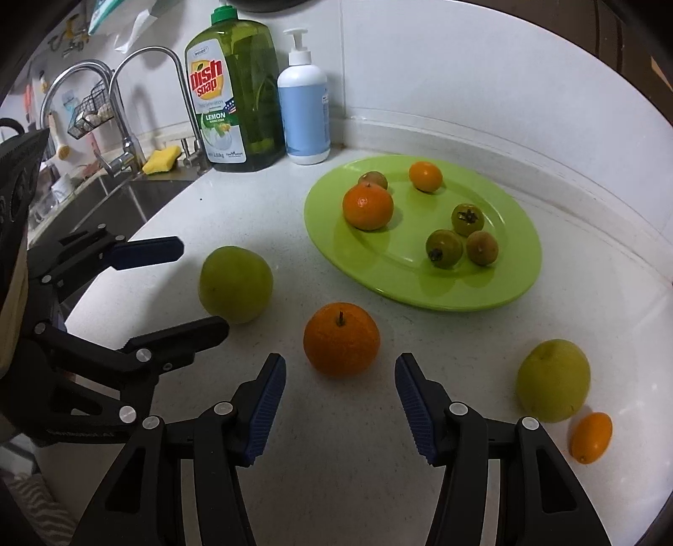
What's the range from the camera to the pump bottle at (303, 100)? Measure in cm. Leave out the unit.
23.6
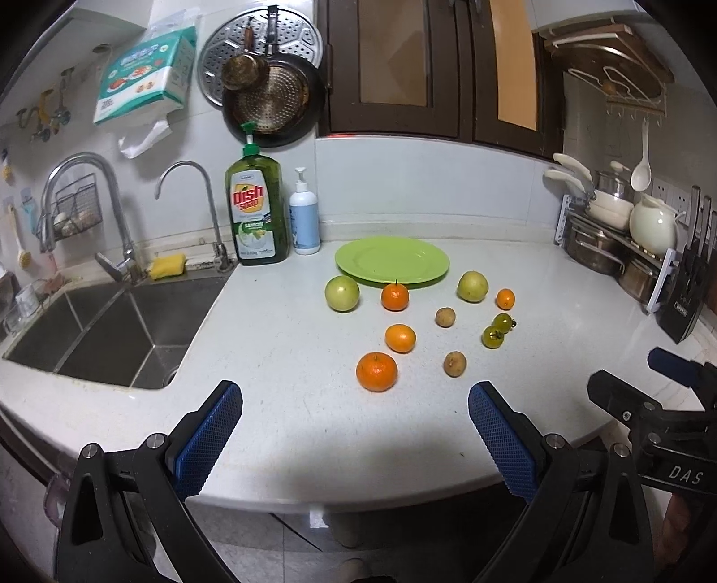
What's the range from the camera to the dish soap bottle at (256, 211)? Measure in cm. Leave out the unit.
48.1
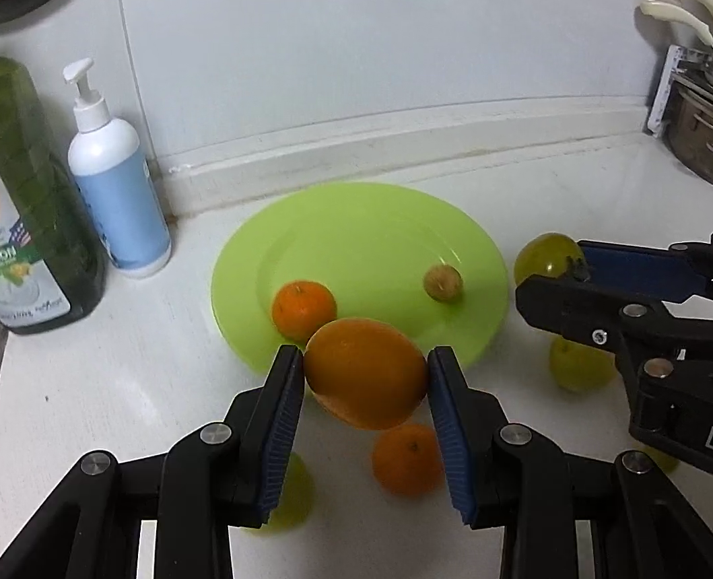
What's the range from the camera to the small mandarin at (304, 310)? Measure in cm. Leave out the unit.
25.8
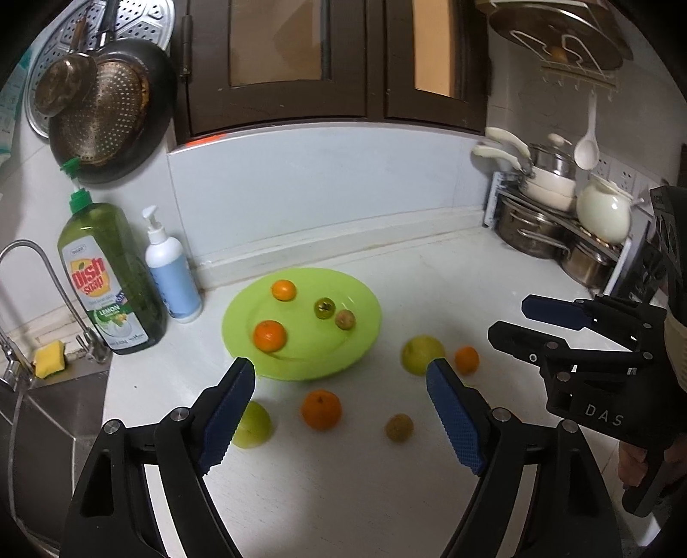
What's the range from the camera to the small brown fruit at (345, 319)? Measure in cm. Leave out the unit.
33.9
